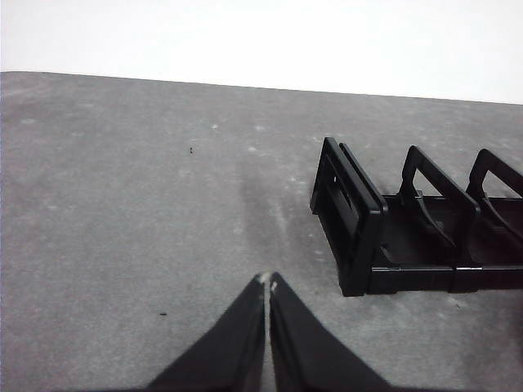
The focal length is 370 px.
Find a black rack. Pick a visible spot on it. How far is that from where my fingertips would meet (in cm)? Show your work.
Where the fingertips would meet: pixel (270, 285), depth ≈ 12.3 cm
Black rack: pixel (453, 241), depth ≈ 29.8 cm
Ahead = object depth − fingertip depth = 29.8 − 12.3 = 17.5 cm
Right of the fingertips ≈ 14.7 cm
Down from the fingertips ≈ 0.6 cm
Straight-line distance = √(ahead² + right² + down²) = √(17.5² + 14.7² + 0.6²) = 22.9 cm
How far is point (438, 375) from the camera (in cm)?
23.4
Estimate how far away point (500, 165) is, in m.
0.341
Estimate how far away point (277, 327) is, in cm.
9.7
